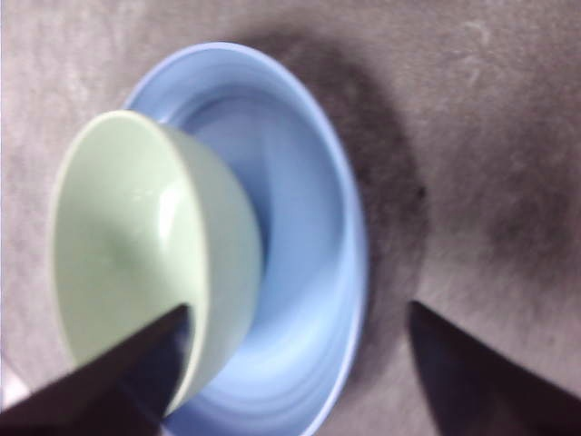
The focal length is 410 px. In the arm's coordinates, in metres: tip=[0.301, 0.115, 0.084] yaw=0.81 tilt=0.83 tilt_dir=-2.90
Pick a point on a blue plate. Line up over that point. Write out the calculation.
Blue plate: at (221, 91)
Going straight down, the gripper lands at: (357, 303)
Gap right in the image ≈ -0.085 m
Gap up in the image ≈ 0.095 m
Image right, in the arm's axes = (cos(yaw), sin(yaw)) = (cos(0.81), sin(0.81)) = (0.689, 0.724)
Image up, in the arm's axes = (-sin(yaw), cos(yaw)) = (-0.724, 0.689)
Move = gap right * image right + gap up * image up = -0.085 * (0.689, 0.724) + 0.095 * (-0.724, 0.689) = (-0.127, 0.004) m
New position = tip + move = (0.301, 0.115) + (-0.127, 0.004) = (0.174, 0.119) m
Distance to move = sqrt((-0.127)^2 + 0.004^2) = 0.127 m
Lined up before the move (within 0.02 m)? 0.127 >= 0.02, so no
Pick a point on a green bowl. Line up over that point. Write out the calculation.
Green bowl: at (156, 231)
Going straight down, the gripper lands at: (357, 303)
Gap right in the image ≈ -0.143 m
Gap up in the image ≈ 0.024 m
Image right, in the arm's axes = (cos(yaw), sin(yaw)) = (cos(0.81), sin(0.81)) = (0.689, 0.724)
Image up, in the arm's axes = (-sin(yaw), cos(yaw)) = (-0.724, 0.689)
Move = gap right * image right + gap up * image up = -0.143 * (0.689, 0.724) + 0.024 * (-0.724, 0.689) = (-0.116, -0.087) m
New position = tip + move = (0.301, 0.115) + (-0.116, -0.087) = (0.185, 0.028) m
Distance to move = sqrt((-0.116)^2 + (-0.087)^2) = 0.145 m
Lined up before the move (within 0.02 m)? 0.145 >= 0.02, so no
